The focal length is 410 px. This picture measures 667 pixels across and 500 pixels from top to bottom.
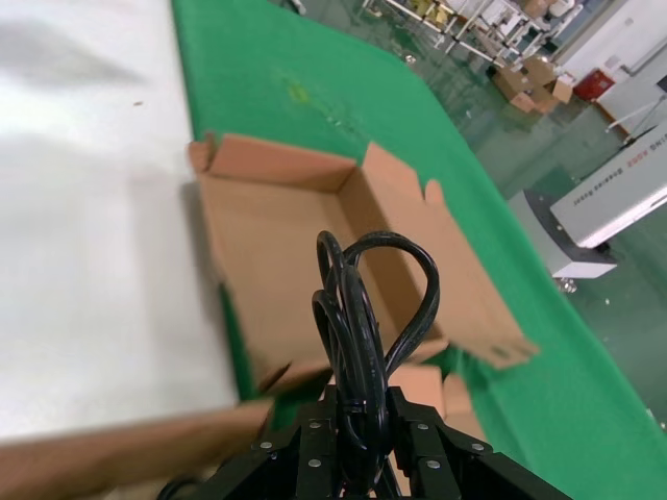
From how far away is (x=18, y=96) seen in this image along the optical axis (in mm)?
380

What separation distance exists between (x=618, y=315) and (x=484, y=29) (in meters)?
3.590

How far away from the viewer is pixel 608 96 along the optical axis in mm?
6075

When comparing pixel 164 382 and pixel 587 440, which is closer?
pixel 164 382

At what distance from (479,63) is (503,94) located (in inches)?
23.07

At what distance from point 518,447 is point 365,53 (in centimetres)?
79.7

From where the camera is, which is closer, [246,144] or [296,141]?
[246,144]

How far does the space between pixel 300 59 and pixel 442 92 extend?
10.714 ft

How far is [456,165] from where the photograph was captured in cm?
79.0

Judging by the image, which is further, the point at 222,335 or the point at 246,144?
the point at 246,144

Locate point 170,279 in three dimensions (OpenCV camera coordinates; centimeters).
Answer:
(-14.1, 2.3, 34.7)

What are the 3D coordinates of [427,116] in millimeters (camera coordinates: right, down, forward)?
(195, -288, 862)

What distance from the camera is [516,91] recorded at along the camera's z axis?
4415mm

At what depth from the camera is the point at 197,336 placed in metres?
0.329

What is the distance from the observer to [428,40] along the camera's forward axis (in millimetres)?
4380

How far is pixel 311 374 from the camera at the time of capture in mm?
304

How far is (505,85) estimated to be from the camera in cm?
451.0

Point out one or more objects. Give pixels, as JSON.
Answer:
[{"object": "raised cord", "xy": [360, 324]}]
